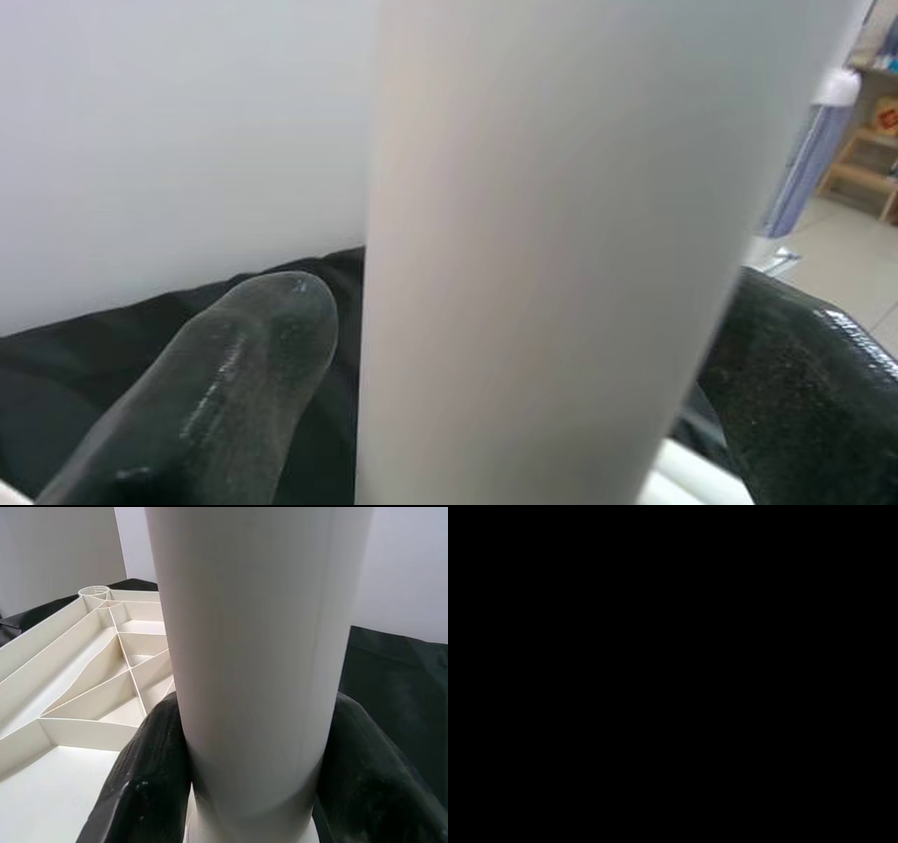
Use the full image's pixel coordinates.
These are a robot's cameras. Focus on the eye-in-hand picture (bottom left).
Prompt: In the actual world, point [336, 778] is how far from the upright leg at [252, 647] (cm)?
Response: 3.7 cm

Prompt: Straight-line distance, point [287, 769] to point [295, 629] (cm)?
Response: 3.0 cm

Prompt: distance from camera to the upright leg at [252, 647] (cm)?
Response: 5.0 cm

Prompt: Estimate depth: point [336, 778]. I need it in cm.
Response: 6.3 cm

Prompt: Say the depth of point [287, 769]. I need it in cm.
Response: 6.0 cm

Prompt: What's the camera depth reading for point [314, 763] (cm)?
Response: 6.4 cm

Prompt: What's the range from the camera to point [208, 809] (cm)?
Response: 7.2 cm

